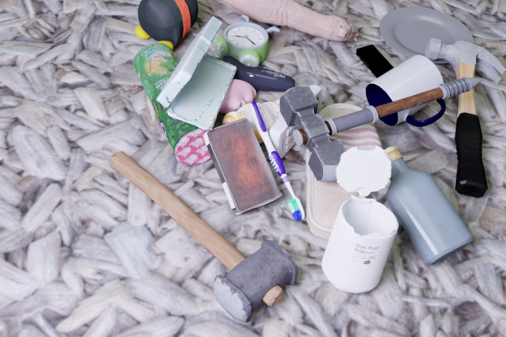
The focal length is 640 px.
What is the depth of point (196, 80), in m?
0.89
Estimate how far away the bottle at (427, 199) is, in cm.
86.3
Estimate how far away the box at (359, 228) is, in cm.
79.3
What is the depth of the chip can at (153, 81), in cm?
98.4
